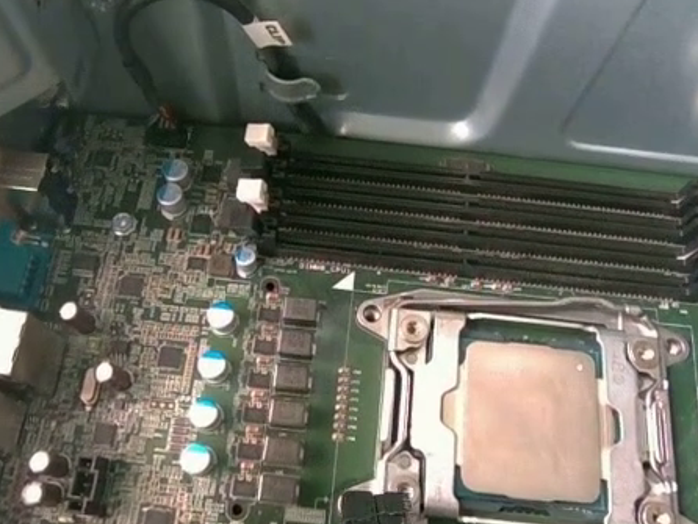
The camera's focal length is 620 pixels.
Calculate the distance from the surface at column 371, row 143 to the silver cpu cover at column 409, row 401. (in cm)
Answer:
roughly 8.9 centimeters
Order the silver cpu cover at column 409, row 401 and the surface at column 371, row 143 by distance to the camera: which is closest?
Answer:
the silver cpu cover at column 409, row 401
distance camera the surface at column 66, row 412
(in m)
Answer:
roughly 0.174 meters
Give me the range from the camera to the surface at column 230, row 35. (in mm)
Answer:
roughly 178 millimeters
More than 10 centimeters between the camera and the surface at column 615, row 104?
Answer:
yes
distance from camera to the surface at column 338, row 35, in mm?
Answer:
roughly 179 millimeters
